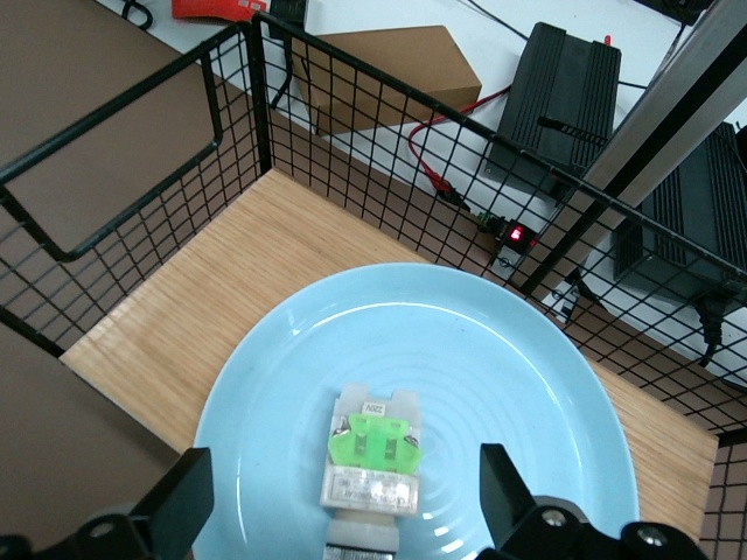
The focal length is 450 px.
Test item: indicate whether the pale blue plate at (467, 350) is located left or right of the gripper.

Right

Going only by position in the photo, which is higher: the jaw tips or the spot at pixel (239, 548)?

The jaw tips

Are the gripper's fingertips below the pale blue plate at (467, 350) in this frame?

Yes

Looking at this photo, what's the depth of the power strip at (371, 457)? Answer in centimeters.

17.3 cm

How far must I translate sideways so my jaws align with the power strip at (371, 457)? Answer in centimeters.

Right: 0.8 cm

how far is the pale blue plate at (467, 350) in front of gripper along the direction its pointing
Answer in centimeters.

6.7 cm

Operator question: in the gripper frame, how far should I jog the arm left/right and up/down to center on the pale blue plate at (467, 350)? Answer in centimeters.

Right: 5.6 cm, up: 2.3 cm

